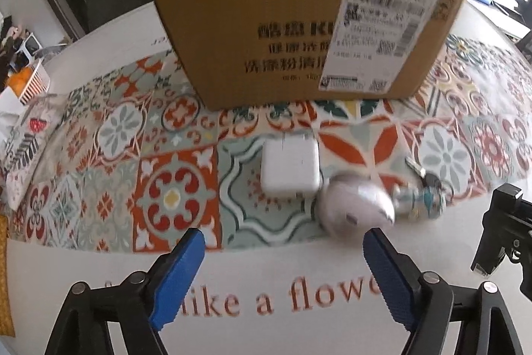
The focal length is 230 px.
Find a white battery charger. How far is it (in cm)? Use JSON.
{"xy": [289, 158], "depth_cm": 17.4}
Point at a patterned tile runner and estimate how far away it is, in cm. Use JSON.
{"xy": [138, 163], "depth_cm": 21.3}
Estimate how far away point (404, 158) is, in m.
0.201
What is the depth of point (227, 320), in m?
0.152
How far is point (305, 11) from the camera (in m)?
0.133
